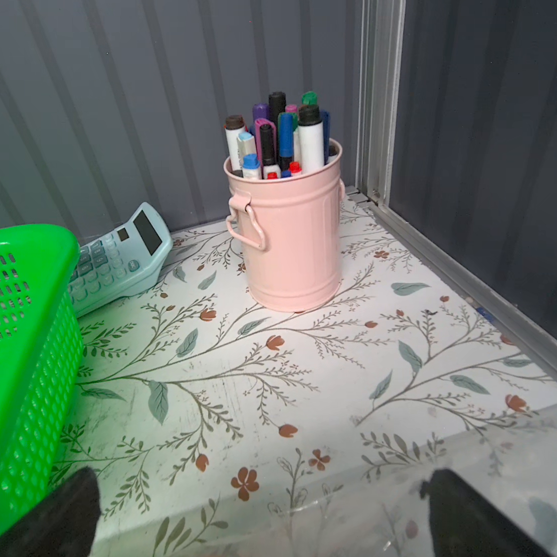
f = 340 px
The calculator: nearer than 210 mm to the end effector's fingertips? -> no
